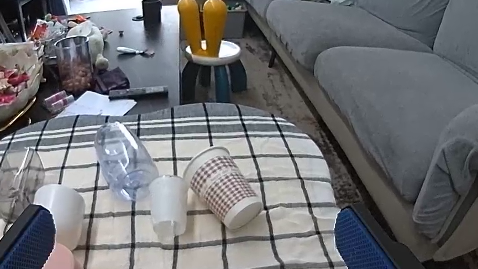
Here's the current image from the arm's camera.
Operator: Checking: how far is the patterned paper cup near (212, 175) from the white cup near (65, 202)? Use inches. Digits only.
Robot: 7.1
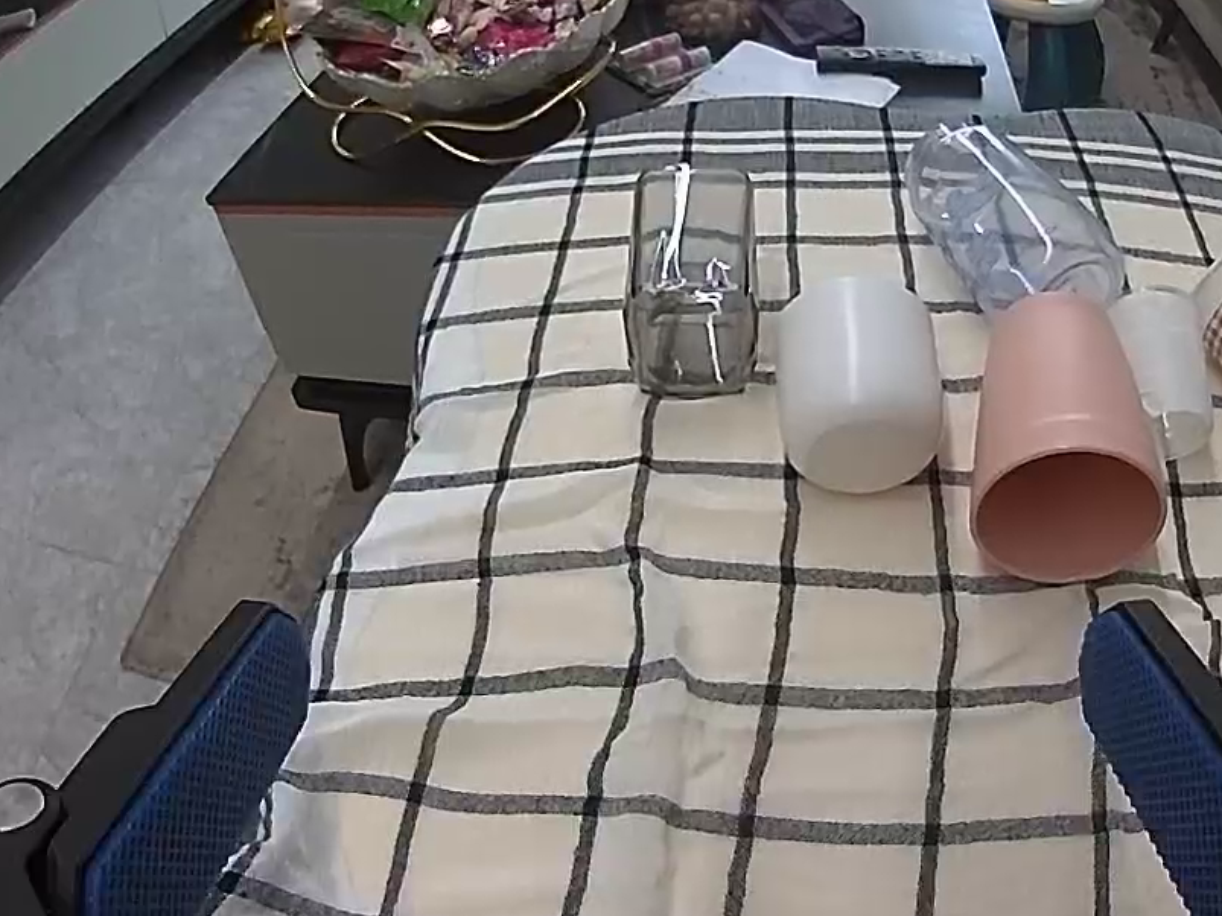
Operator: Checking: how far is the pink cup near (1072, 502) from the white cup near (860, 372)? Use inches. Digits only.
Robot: 3.9
